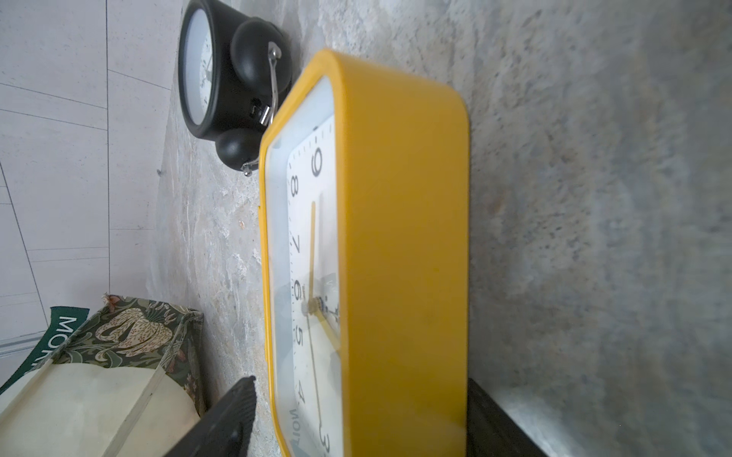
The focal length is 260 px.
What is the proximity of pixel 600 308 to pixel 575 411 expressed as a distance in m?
0.033

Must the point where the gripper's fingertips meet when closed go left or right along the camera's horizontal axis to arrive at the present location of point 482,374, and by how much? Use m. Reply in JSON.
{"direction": "right", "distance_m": 0.050}

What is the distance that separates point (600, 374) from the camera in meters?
0.079

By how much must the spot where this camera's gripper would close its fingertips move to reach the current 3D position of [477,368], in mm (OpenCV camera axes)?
(49, -2, 8)

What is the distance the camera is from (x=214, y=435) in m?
0.068

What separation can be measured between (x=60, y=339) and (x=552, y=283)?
502mm

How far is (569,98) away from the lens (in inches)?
3.16

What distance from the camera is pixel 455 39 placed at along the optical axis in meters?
0.103

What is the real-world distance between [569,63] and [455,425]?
0.360 feet

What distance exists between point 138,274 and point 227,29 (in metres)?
0.792

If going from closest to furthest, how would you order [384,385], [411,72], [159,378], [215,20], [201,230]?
[384,385] < [411,72] < [215,20] < [159,378] < [201,230]

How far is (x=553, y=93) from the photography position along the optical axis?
0.083m

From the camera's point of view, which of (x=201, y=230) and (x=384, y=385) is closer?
(x=384, y=385)

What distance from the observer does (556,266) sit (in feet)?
0.278

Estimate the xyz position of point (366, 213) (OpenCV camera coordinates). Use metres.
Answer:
(0.003, -0.006, 0.064)

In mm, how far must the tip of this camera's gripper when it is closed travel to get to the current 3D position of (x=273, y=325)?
61

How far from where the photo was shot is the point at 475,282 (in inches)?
4.03

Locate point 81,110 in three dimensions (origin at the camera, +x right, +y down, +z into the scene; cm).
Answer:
(-42.5, -18.7, 39.7)

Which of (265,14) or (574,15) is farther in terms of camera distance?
(265,14)

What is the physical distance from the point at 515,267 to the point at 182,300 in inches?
19.40

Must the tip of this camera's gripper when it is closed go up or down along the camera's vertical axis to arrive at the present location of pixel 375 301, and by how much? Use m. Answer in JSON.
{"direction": "up", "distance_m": 0.036}

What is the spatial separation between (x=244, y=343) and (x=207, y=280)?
0.385 feet

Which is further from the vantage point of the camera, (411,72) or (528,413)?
(411,72)

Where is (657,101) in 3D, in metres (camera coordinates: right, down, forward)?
(0.080, -0.035, 0.068)

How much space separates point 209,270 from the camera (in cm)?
32.9

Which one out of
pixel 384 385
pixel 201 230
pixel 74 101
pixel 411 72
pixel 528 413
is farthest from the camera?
pixel 74 101

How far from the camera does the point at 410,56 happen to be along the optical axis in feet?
0.386
